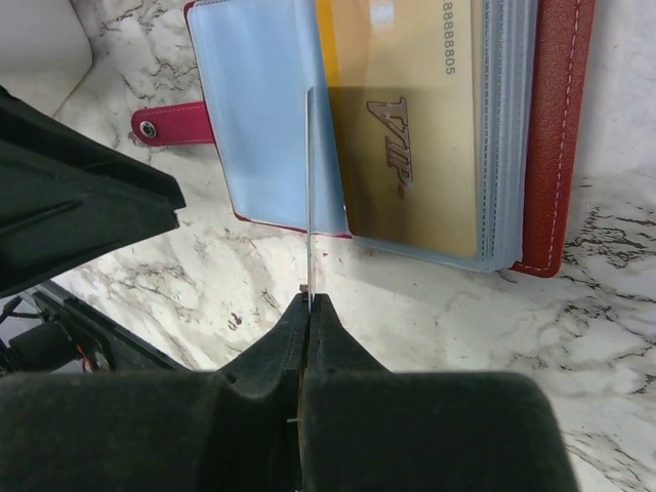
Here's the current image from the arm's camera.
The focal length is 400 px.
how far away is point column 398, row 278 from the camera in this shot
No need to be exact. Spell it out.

Eighteen centimetres.

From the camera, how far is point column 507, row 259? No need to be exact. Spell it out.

Thirteen centimetres.

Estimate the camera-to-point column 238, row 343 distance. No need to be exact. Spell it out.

Twenty-nine centimetres.

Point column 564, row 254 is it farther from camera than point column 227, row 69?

No.

